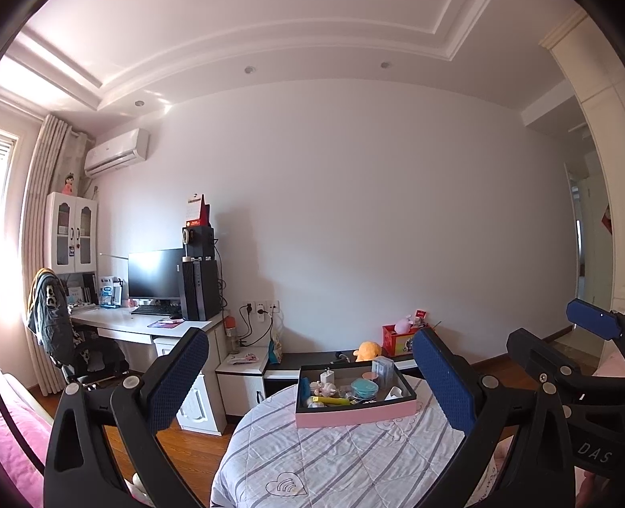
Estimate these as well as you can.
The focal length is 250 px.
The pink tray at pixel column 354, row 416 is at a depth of 0.5m.
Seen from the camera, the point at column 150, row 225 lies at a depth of 1.7m.
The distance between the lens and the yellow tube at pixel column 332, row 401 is 0.5m.
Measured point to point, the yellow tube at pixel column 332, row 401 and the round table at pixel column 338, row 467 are 0.2m apart.
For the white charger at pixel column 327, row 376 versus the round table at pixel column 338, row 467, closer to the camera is the round table.
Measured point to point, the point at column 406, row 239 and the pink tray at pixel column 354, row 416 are 1.5m apart.
